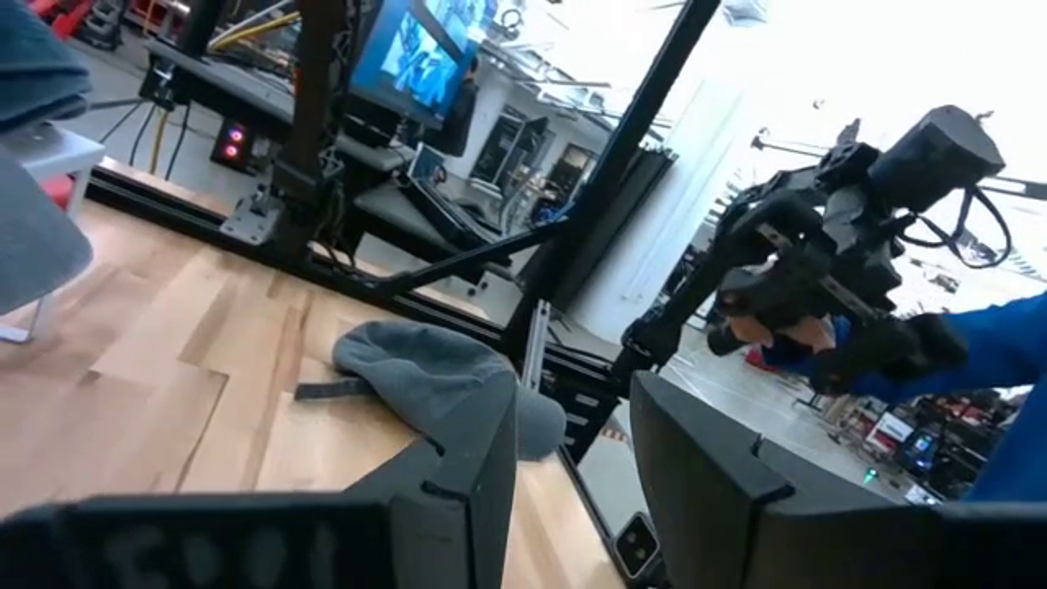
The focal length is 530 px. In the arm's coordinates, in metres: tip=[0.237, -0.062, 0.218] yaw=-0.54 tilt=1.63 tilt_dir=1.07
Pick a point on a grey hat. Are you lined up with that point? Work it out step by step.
Grey hat: pixel (419, 386)
Going straight down, the gripper lands: below the image
Offset right in the image ≈ -0.022 m
Offset up in the image ≈ 0.324 m
Image right, in the arm's axes = (cos(yaw), sin(yaw)) = (cos(-0.54), sin(-0.54)) = (0.858, -0.514)
Image up, in the arm's axes = (-sin(yaw), cos(yaw)) = (0.514, 0.858)
Move = offset right × image right + offset up × image up = -0.022 × (0.858, -0.514) + 0.324 × (0.514, 0.858) = (0.148, 0.289) m
Target = tip + move = (0.237, -0.062) + (0.148, 0.289) = (0.385, 0.227) m
Length of the move = √(0.148² + 0.289²) = 0.325 m
Lined up (within 0.02 m)? 0.325 ≥ 0.02, so no
